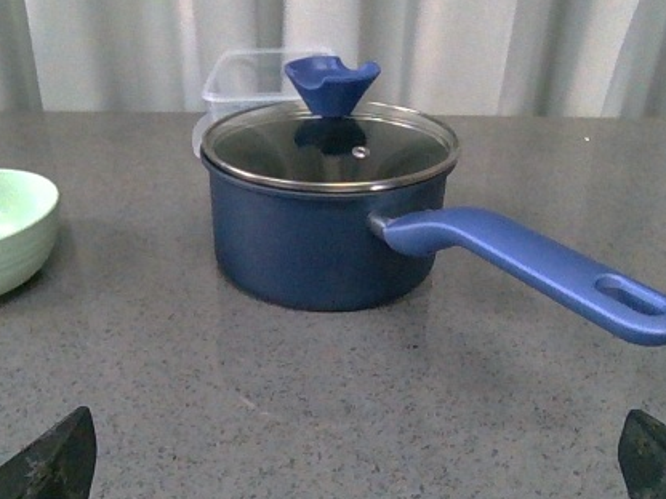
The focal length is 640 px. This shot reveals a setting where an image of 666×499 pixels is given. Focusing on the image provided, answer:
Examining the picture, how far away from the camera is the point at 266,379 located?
1.137 feet

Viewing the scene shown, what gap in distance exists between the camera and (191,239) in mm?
492

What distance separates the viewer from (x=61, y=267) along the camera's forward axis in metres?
0.448

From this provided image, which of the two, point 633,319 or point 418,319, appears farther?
point 418,319

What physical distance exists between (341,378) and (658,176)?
17.74 inches

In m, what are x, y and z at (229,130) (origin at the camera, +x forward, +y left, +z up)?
(0.438, 0.071, 0.081)

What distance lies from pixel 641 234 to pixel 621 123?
311mm

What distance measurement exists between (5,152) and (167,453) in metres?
0.492

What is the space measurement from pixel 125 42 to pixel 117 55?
0.062ft

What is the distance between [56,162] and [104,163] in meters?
0.051

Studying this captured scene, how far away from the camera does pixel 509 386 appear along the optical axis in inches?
13.75

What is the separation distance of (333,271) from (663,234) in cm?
29.8

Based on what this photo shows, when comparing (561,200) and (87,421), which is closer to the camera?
(87,421)

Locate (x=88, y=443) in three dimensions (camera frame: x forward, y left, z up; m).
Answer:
(0.094, 0.038, -0.030)

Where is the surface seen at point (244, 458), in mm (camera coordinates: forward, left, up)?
(295, 42, -99)

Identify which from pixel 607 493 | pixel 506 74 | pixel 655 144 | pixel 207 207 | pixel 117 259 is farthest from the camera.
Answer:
pixel 506 74

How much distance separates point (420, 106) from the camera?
2.674ft

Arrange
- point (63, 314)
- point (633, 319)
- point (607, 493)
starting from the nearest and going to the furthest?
1. point (633, 319)
2. point (607, 493)
3. point (63, 314)

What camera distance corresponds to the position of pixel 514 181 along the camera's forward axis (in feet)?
2.037

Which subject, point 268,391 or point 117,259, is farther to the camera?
point 117,259

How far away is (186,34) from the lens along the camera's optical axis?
76.6 cm

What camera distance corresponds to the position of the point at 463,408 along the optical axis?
0.332m

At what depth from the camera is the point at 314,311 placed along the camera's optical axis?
0.408 meters
